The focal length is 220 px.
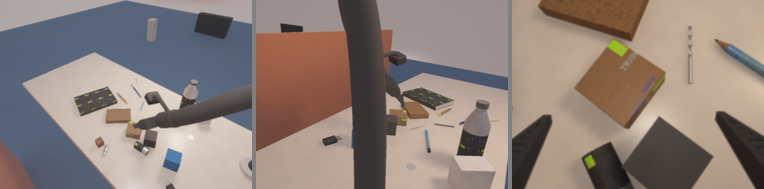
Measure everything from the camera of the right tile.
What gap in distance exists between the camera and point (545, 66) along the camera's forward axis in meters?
0.26

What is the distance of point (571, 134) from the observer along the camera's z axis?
0.24 metres

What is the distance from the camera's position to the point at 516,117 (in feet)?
0.83

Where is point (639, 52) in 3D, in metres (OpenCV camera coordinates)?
(0.002, -0.050, 0.255)

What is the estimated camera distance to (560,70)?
260 millimetres

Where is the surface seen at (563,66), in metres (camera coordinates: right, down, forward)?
(-0.091, -0.034, 0.260)

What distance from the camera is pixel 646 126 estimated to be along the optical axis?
238mm

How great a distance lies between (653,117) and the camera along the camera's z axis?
23.9 cm

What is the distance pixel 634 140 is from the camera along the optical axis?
0.773ft

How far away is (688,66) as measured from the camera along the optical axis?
24.4 centimetres

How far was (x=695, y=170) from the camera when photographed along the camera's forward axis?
177 millimetres
